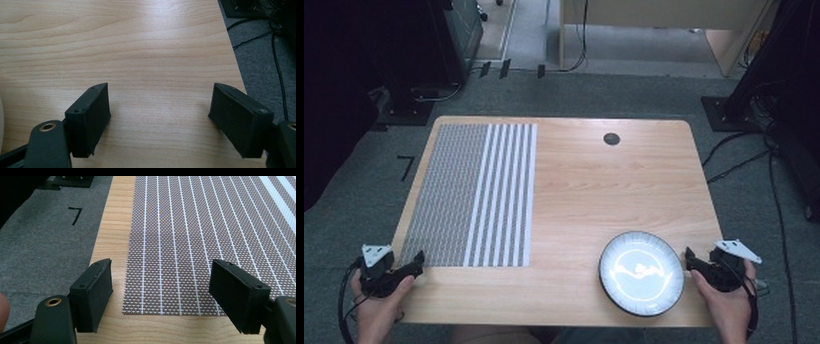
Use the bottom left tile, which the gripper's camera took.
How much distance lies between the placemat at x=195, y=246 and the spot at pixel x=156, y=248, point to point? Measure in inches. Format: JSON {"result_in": 1.3}
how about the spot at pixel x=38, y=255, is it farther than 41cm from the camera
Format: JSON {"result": true}
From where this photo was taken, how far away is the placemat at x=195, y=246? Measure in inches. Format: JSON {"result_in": 5.1}
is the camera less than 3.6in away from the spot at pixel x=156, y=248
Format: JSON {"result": false}
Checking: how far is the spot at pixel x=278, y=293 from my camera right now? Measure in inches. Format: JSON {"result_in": 4.3}
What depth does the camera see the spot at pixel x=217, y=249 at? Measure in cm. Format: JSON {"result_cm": 12.8}
